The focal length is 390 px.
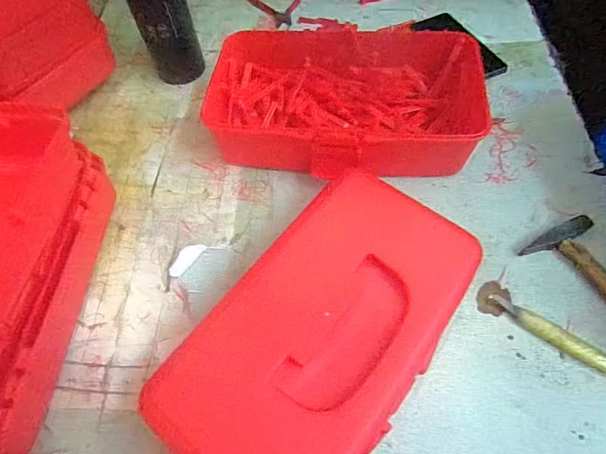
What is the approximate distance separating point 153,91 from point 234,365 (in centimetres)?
49.5

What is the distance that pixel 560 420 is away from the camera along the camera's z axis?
0.383 m

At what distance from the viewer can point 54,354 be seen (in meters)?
0.391

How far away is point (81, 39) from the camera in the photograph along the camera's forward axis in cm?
54.8

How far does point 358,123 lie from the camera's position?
1.778 feet

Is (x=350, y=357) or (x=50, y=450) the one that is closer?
(x=350, y=357)

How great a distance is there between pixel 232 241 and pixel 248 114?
0.624ft

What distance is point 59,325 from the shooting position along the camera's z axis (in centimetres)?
39.7

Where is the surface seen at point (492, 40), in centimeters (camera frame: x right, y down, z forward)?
(32.2, -31.8, 67.4)

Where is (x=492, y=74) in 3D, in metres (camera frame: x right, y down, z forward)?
(0.296, -0.240, 0.621)

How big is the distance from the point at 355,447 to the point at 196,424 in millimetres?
132

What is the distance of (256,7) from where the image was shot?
746mm

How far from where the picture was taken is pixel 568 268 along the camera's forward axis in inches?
17.64

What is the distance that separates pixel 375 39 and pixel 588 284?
1.351ft

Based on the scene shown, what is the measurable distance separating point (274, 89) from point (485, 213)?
33.5 centimetres

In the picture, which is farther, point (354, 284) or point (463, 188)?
point (463, 188)

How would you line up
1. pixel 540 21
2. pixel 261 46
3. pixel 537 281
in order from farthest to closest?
1. pixel 540 21
2. pixel 261 46
3. pixel 537 281

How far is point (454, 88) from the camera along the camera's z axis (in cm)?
55.3

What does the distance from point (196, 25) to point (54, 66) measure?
28.6cm

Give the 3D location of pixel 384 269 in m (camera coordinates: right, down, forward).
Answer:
(0.079, 0.041, 0.383)

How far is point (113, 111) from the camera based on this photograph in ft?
2.047

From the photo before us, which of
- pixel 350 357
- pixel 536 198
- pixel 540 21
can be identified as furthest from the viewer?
pixel 540 21

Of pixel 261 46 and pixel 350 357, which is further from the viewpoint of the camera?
pixel 261 46
